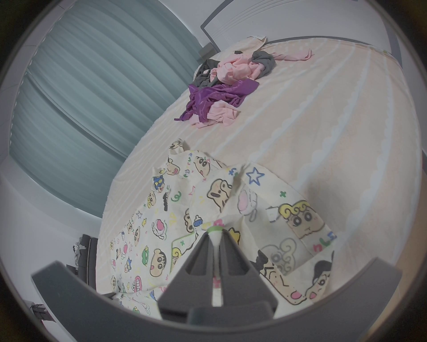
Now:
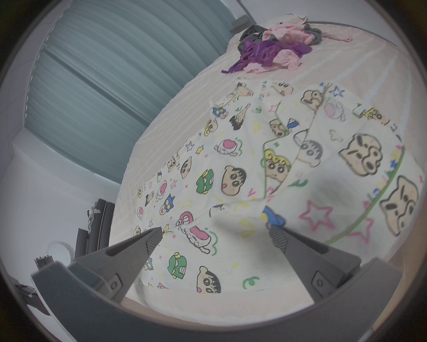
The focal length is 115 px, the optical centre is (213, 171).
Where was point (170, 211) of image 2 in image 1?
[130, 271]
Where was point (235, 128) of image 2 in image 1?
[164, 208]
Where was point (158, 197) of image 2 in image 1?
[123, 255]
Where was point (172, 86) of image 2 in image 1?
[145, 121]
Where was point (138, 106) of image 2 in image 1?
[113, 142]
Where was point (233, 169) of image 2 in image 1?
[160, 252]
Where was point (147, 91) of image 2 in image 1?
[120, 127]
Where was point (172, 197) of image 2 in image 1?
[130, 260]
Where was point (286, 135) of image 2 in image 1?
[192, 232]
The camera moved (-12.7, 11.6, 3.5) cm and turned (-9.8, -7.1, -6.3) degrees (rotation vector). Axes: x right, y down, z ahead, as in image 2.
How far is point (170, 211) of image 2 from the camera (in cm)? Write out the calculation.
Same point in image 1: (130, 271)
Lens distortion: too large to triangulate
Depth: about 23.6 cm
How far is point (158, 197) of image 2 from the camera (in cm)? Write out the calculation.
Same point in image 1: (123, 255)
Lens distortion: too large to triangulate
Depth: about 29.8 cm
